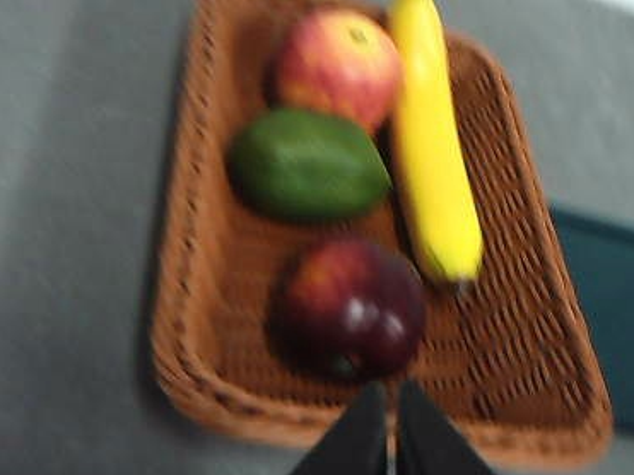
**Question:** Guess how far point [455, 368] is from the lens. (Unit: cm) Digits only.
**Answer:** 38.6

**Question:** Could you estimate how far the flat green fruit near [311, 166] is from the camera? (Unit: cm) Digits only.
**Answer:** 36.8

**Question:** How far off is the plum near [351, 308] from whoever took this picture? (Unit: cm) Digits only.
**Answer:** 31.7

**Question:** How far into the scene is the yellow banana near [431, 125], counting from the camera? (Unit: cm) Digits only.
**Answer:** 42.4

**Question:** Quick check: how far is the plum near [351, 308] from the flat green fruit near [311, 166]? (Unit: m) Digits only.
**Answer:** 0.082

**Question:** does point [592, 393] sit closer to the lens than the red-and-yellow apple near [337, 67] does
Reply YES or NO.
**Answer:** YES

